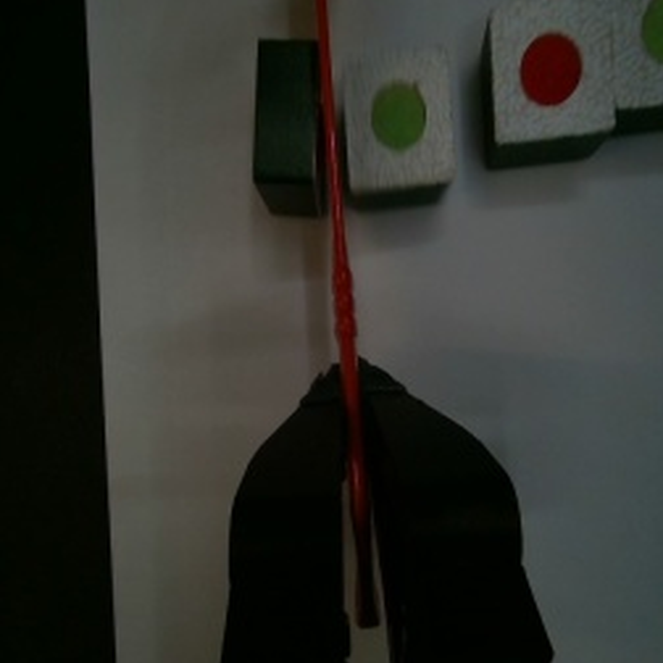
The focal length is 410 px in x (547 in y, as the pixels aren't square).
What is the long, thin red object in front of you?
It is a slender red stick with a twisted-looking section partway along it.
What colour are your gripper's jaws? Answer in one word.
Black
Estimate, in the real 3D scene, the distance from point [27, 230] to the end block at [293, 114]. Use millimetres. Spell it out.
one hundred forty-seven millimetres
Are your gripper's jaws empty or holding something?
Holding something
